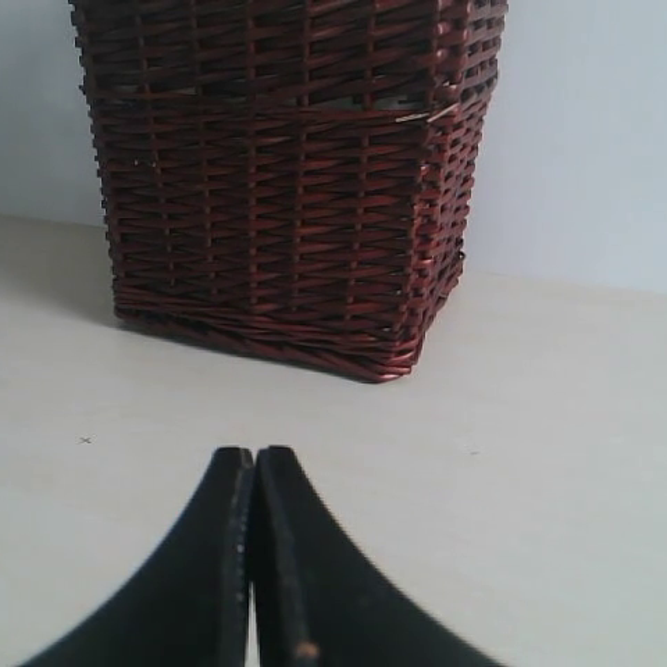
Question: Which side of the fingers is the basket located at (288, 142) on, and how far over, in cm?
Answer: Should be 3.0 cm right.

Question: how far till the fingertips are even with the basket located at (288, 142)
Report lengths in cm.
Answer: 36.1 cm.

